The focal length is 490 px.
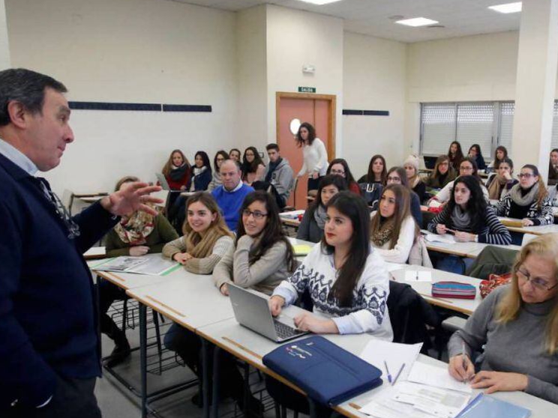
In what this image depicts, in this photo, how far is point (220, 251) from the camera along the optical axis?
3363mm

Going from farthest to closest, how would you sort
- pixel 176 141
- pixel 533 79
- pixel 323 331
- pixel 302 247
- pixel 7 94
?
pixel 176 141
pixel 533 79
pixel 302 247
pixel 323 331
pixel 7 94

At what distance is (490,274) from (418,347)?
121 centimetres

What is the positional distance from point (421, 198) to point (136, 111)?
4.33 m

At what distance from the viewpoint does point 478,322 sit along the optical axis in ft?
6.74

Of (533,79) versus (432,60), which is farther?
(432,60)

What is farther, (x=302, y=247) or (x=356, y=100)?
(x=356, y=100)

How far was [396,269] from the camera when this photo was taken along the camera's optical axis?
11.1ft

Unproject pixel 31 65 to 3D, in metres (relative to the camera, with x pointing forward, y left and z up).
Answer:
(6.49, 3.17, 1.85)

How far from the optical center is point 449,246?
13.3ft

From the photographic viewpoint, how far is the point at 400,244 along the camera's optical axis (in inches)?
143

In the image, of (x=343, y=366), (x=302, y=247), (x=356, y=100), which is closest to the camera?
(x=343, y=366)

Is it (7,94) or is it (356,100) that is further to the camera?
(356,100)

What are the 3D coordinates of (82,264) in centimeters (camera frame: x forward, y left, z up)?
(152, 59, -17)

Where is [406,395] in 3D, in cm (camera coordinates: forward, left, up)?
(169, -45, -65)

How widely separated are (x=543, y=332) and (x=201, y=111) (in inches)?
274

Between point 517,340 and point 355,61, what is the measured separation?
30.0 ft

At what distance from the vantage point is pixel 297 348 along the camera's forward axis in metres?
1.94

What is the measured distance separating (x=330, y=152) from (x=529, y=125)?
3502mm

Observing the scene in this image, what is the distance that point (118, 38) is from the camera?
7170 mm

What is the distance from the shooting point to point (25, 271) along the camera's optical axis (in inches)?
52.0

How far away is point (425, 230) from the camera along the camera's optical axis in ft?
15.9

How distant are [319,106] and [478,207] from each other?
5.00m
